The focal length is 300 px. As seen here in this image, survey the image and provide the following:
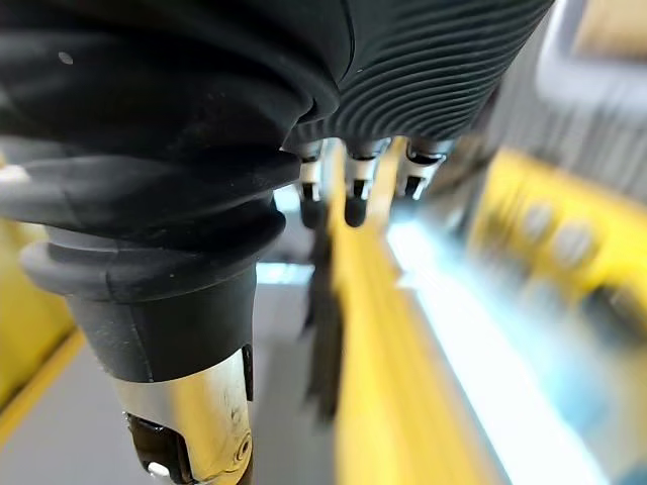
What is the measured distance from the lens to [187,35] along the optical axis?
0.139 feet

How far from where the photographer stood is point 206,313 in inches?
2.69

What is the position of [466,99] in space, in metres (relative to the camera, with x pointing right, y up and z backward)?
(0.046, 0.048, -0.094)

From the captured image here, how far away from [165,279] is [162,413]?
35 mm

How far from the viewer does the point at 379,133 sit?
10.8cm

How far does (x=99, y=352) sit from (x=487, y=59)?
0.118m

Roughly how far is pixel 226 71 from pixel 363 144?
87 mm

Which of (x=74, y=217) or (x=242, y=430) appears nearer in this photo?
(x=74, y=217)

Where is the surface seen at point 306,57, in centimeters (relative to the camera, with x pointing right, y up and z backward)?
(-0.2, 3.8, -5.8)

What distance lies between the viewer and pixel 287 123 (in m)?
0.063

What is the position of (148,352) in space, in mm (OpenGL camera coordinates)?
(-36, -21, -65)

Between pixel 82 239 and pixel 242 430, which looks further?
pixel 242 430

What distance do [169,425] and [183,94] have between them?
2.77 inches

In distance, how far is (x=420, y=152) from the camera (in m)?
0.132

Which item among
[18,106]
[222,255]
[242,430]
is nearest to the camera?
[18,106]

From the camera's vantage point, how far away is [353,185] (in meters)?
0.165

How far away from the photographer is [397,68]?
77 mm

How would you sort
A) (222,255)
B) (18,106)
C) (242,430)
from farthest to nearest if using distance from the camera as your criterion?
(242,430) → (222,255) → (18,106)

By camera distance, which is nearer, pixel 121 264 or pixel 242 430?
pixel 121 264

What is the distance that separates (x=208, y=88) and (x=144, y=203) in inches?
0.79

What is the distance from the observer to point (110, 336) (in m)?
0.062

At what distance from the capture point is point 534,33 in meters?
0.273
